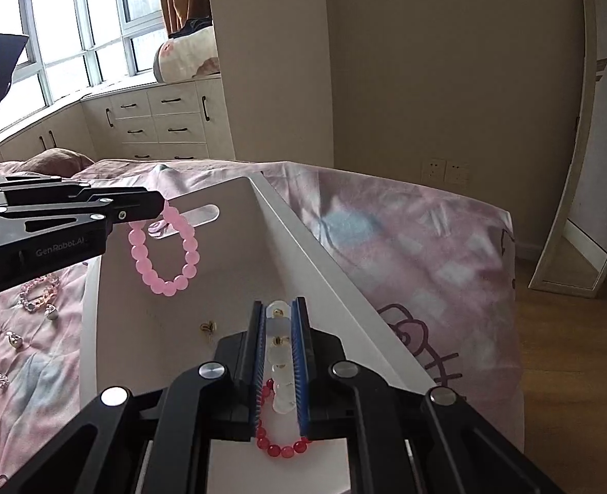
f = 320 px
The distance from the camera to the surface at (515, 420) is 18.7 cm.
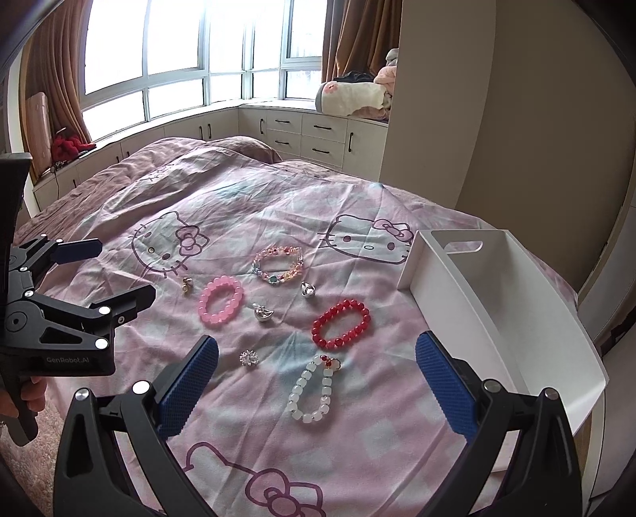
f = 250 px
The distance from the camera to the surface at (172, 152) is 75.5 cm.
